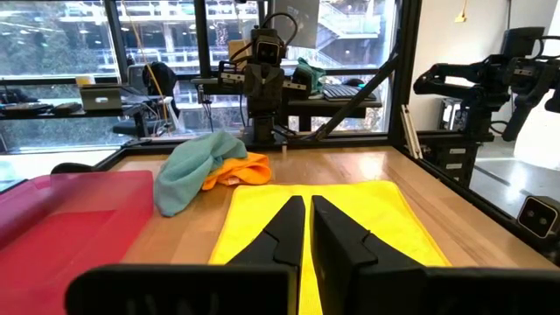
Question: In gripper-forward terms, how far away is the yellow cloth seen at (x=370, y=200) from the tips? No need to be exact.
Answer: around 13 in

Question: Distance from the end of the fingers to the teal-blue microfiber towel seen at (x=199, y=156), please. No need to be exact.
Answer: around 17 in

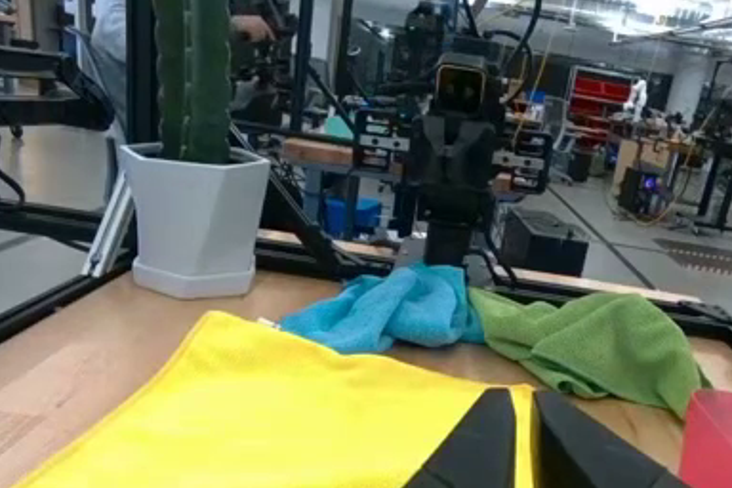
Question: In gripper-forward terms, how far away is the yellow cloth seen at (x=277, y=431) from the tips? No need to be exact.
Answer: around 11 in

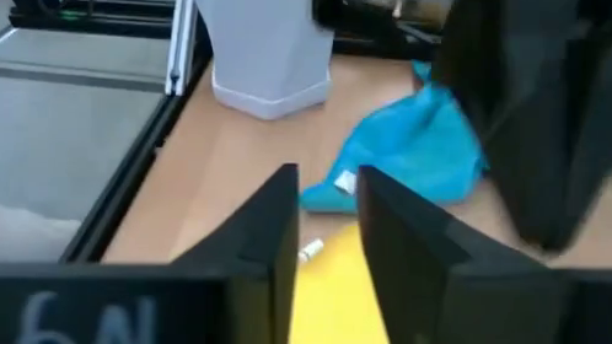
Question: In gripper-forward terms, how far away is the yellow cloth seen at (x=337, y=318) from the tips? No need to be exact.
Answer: around 4 in

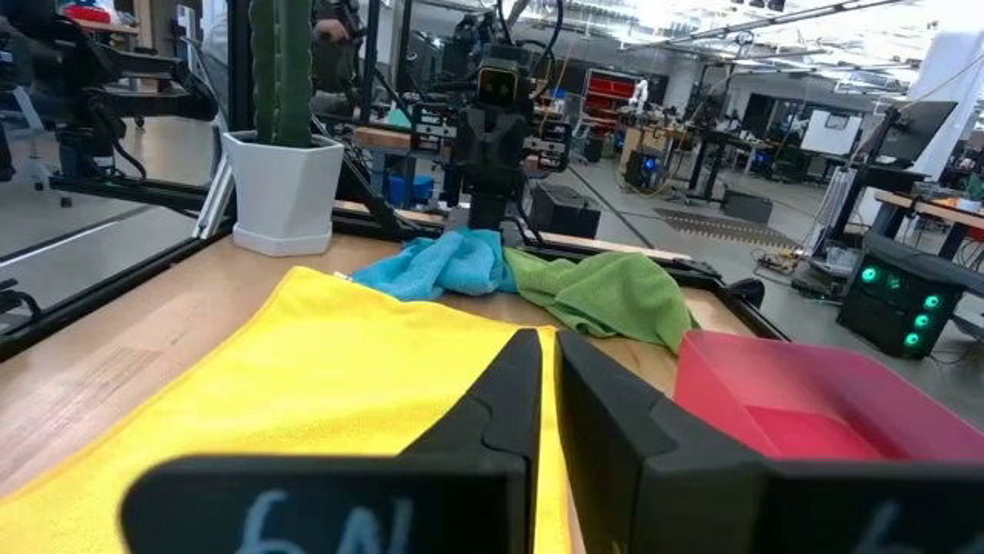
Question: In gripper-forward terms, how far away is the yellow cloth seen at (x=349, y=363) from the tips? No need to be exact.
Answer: around 11 in

